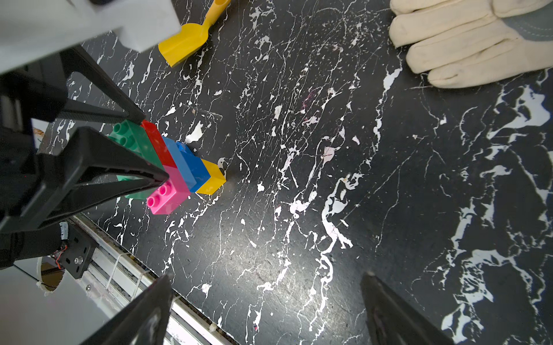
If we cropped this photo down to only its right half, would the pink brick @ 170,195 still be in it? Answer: No
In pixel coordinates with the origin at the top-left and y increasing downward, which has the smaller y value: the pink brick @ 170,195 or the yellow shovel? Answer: The yellow shovel
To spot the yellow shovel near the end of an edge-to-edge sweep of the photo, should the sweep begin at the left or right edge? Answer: Right
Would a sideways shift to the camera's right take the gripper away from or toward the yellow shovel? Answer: Away from
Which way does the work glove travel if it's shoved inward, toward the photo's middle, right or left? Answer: Left
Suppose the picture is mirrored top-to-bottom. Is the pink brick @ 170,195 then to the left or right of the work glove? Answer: Left
